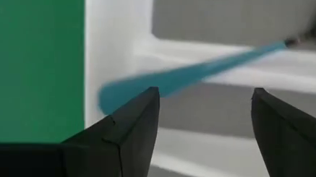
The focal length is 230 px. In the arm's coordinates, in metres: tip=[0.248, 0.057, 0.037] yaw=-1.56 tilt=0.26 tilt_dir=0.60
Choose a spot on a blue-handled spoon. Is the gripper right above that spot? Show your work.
Blue-handled spoon: at (189, 72)
Where the gripper would land: (208, 77)
Error right in the picture ≈ -0.011 m
Error up in the picture ≈ 0.003 m
Picture right, in the arm's axes = (cos(yaw), sin(yaw)) = (cos(-1.56), sin(-1.56)) = (0.011, -1.000)
Picture up, in the arm's axes = (-sin(yaw), cos(yaw)) = (1.000, 0.011)
Move = error right · picture right + error up · picture up = -0.011 · (0.011, -1.000) + 0.003 · (1.000, 0.011) = (0.003, 0.011) m
Goal = tip + move = (0.248, 0.057) + (0.003, 0.011) = (0.251, 0.068) m
Length of the move = √(0.003² + 0.011²) = 0.011 m
Lined up (within 0.02 m)? 0.011 < 0.02, so yes
